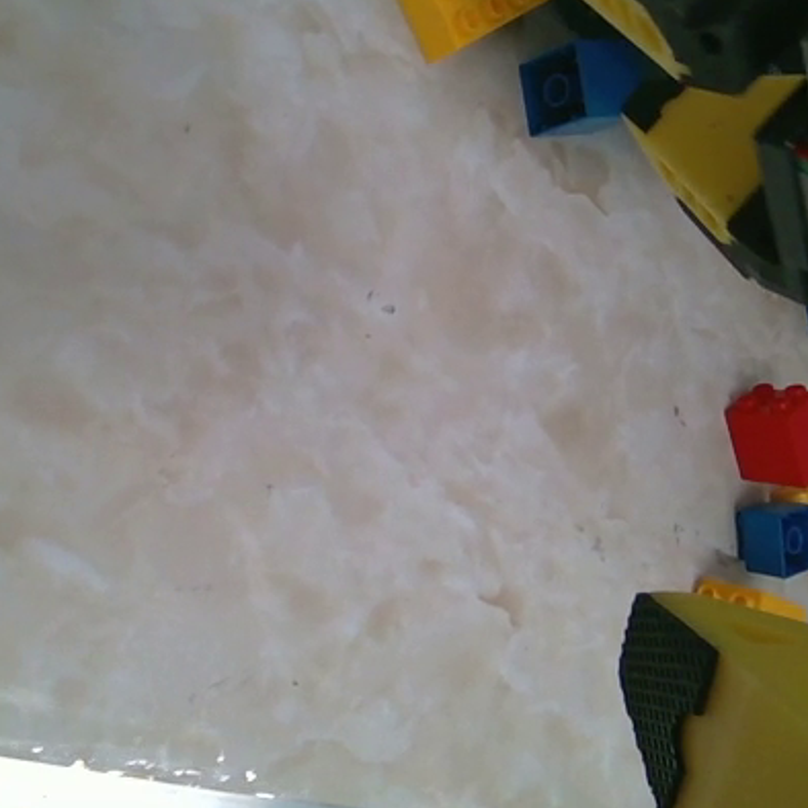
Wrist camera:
Input: Imagine wiping the image blank with a sideways stroke beginning at the left border. Does the small blue brick at 778,532 vanish ahead of the centre point?
Output: no
Input: Would cropping away the right half of the photo leave the small blue brick at 778,532 in it?
Output: no
